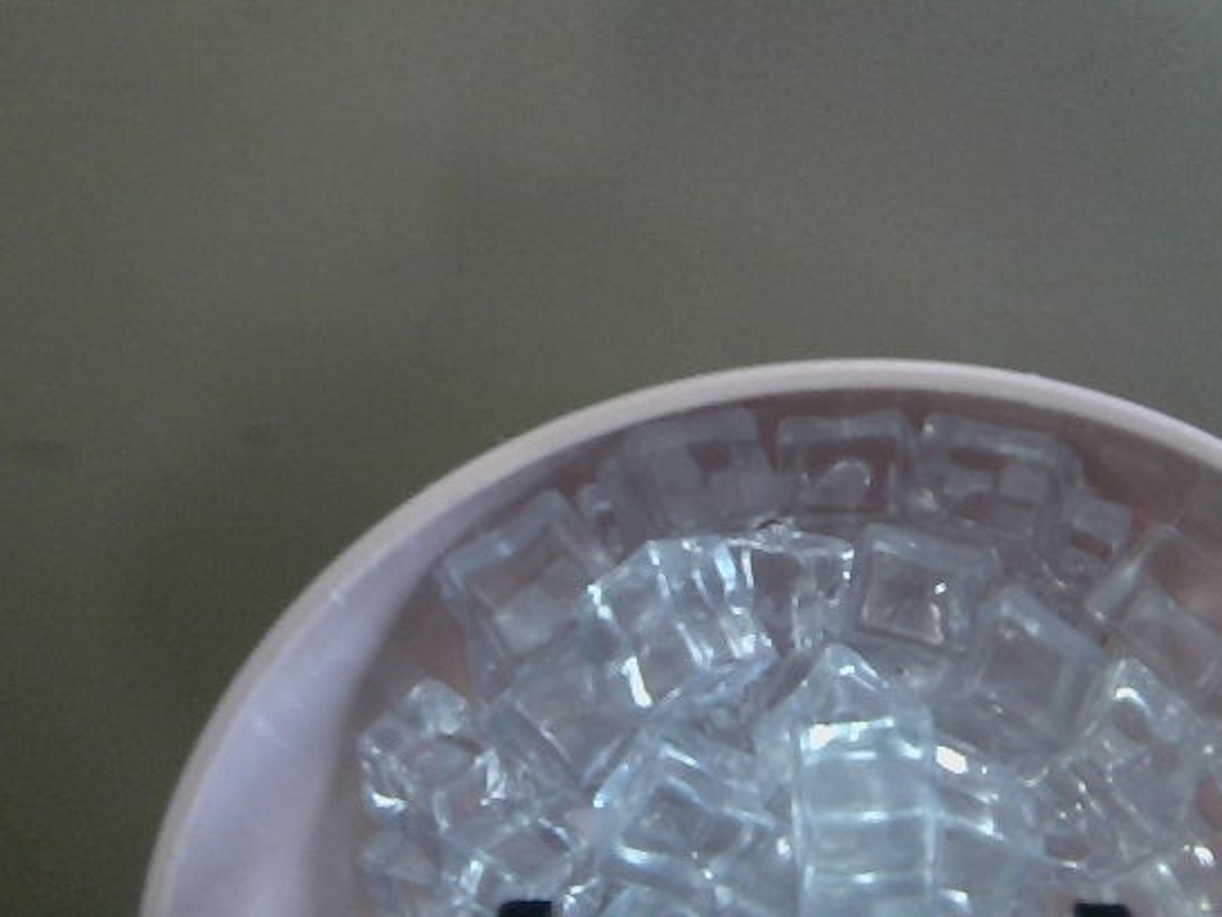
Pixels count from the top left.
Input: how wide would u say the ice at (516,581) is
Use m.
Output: 0.027 m
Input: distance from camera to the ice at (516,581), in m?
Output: 0.179 m
